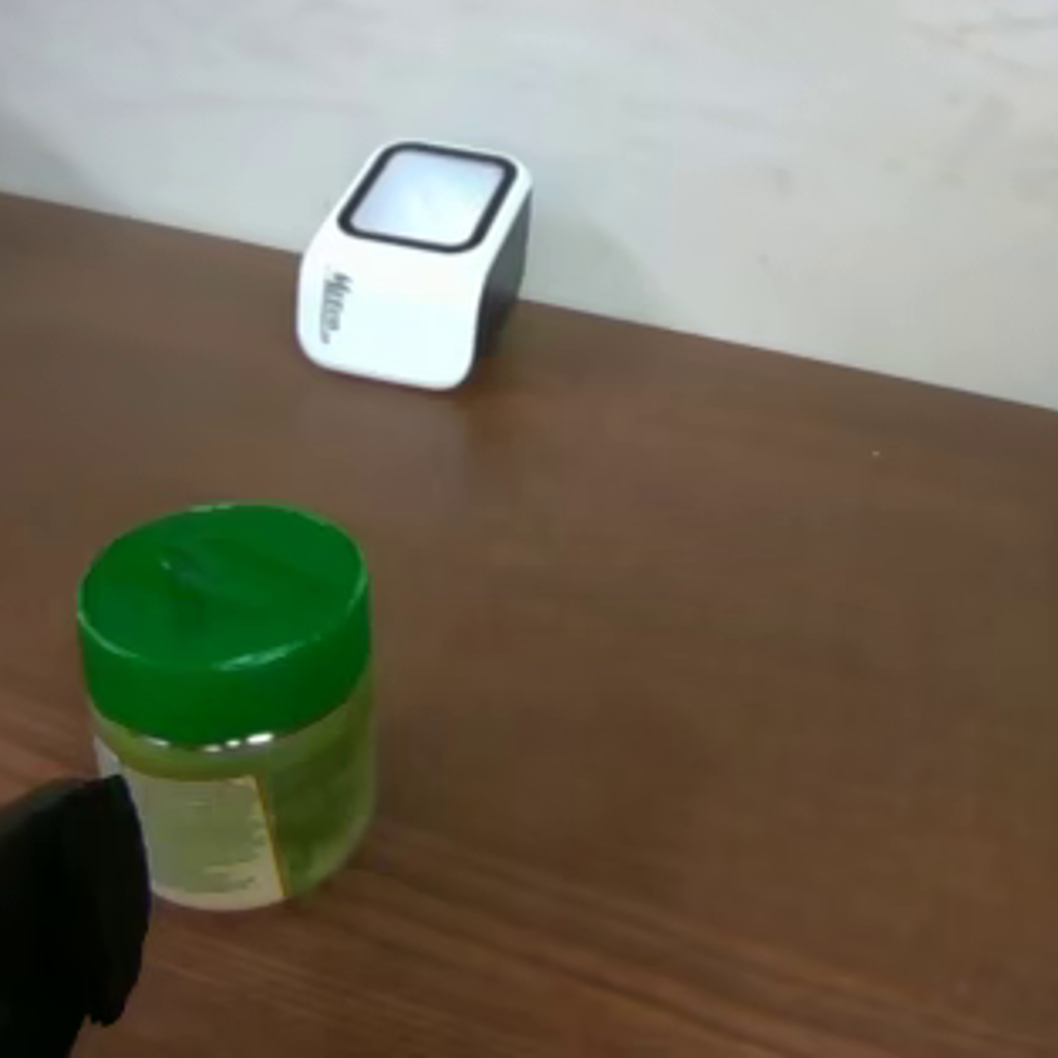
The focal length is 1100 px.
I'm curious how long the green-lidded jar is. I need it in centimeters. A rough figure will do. 10 cm
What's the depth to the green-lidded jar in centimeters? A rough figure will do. 26 cm
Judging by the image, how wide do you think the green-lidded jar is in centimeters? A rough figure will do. 6 cm
